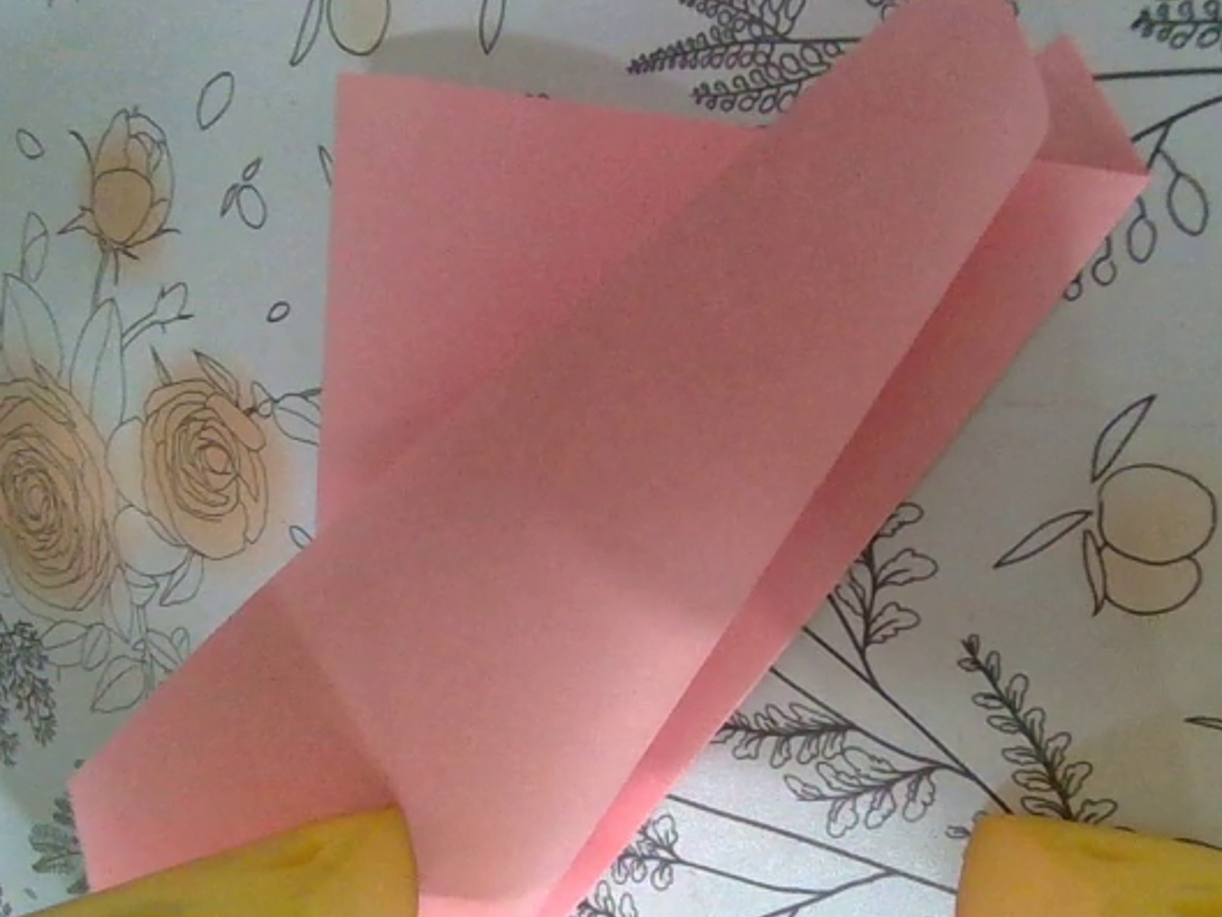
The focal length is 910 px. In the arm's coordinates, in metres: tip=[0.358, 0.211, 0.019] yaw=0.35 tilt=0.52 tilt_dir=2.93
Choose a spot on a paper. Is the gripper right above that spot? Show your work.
Paper: pixel (644, 475)
Where the gripper would land: (739, 809)
Gap right in the image ≈ -0.005 m
Gap up in the image ≈ 0.039 m
Image right, in the arm's axes = (cos(yaw), sin(yaw)) = (cos(0.35), sin(0.35)) = (0.939, 0.343)
Image up, in the arm's axes = (-sin(yaw), cos(yaw)) = (-0.343, 0.939)
Move = gap right × image right + gap up × image up = -0.005 × (0.939, 0.343) + 0.039 × (-0.343, 0.939) = (-0.018, 0.035) m
Goal = tip + move = (0.358, 0.211) + (-0.018, 0.035) = (0.340, 0.246) m
Length of the move = √((-0.018)² + 0.035²) = 0.039 m
Lined up (within 0.02 m)? 0.039 ≥ 0.02, so no
